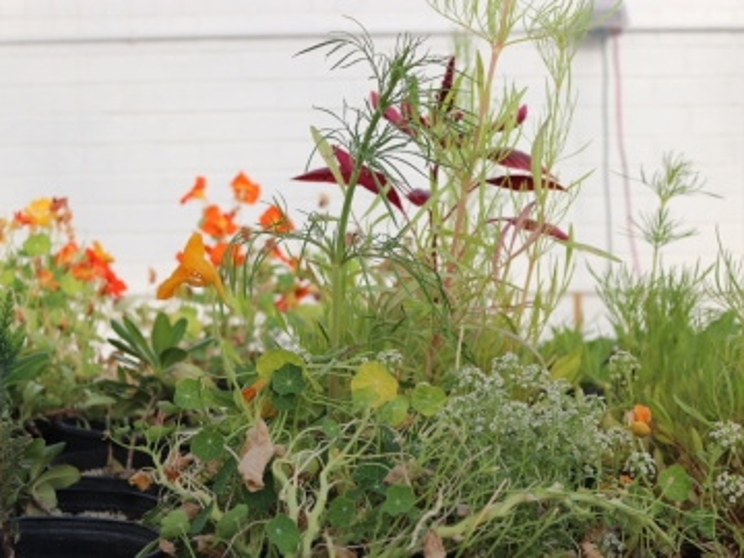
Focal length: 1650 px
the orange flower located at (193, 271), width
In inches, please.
2 inches.
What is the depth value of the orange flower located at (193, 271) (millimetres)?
1328 millimetres.
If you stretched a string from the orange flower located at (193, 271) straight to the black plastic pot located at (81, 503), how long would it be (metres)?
0.25 metres.
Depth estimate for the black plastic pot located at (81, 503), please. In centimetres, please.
144 centimetres.
